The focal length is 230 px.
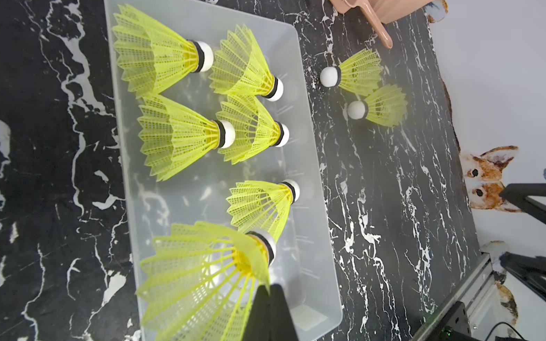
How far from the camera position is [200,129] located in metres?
0.185

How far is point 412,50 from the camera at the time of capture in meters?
0.505

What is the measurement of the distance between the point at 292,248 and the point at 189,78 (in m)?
0.208

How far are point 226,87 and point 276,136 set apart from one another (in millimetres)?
68

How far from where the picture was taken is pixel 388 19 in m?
0.427

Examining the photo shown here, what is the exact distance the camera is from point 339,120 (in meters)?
0.350

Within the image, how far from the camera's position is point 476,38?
541 mm

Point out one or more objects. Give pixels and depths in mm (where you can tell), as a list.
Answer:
- sixth [197,287]
- frosted translucent storage box [318,214]: 245 mm

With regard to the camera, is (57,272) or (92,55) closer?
(57,272)

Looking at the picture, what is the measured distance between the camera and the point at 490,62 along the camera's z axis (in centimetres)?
53.2

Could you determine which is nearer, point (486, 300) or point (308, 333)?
point (308, 333)

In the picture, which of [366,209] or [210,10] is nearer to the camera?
[210,10]

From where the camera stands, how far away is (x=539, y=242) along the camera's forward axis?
0.525m

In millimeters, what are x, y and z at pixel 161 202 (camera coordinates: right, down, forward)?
(-99, 26, 206)

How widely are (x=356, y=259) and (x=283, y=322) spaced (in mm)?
295

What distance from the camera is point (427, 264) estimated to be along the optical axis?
17.14 inches

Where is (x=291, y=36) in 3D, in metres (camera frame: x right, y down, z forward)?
(0.020, -0.132, 0.243)

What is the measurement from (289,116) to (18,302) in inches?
10.15
